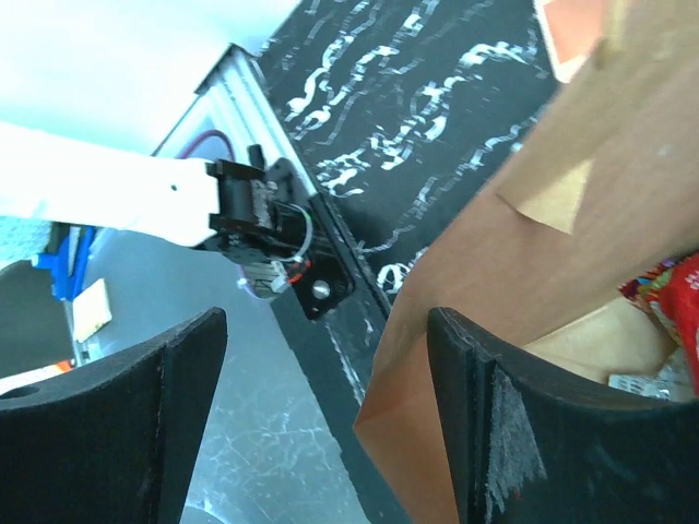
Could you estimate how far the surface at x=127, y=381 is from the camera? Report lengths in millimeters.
The camera is 81 millimeters from the surface at x=127, y=381.
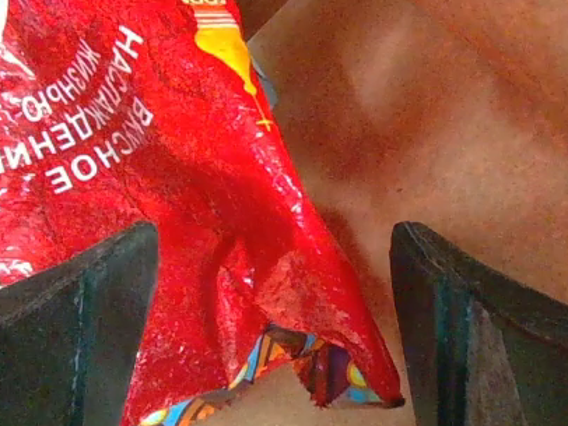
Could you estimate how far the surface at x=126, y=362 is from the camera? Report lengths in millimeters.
The camera is 124 millimeters from the surface at x=126, y=362.
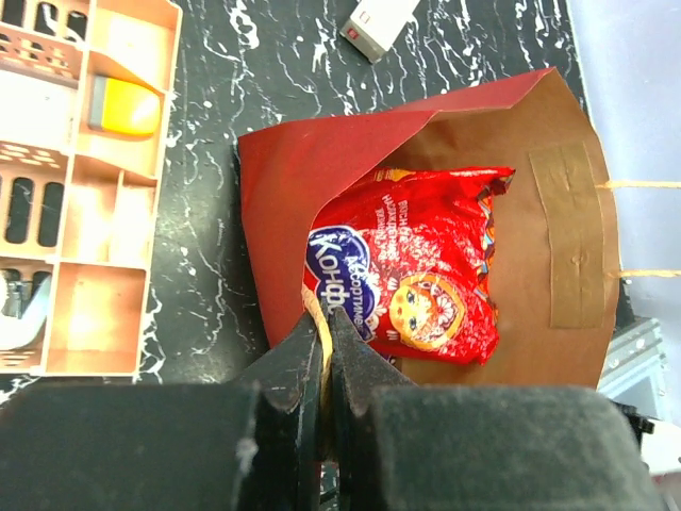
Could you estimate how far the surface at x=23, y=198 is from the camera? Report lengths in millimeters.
The camera is 360 millimeters from the surface at x=23, y=198.
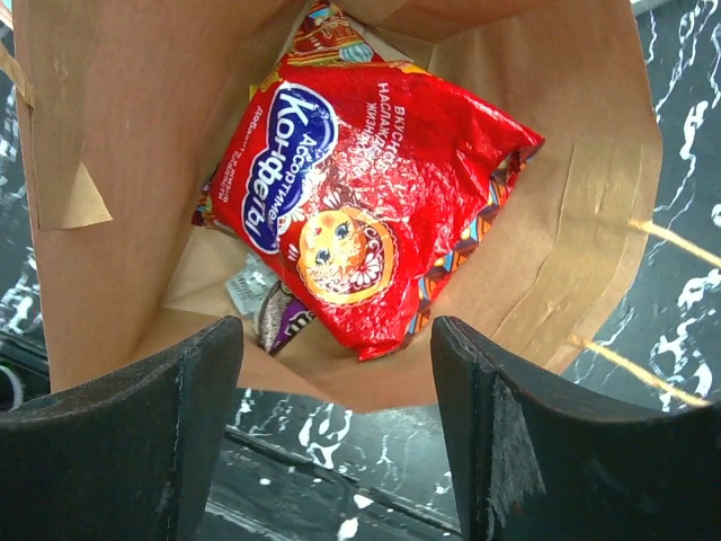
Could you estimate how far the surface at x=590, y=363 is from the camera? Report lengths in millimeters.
The camera is 388 millimeters from the surface at x=590, y=363.
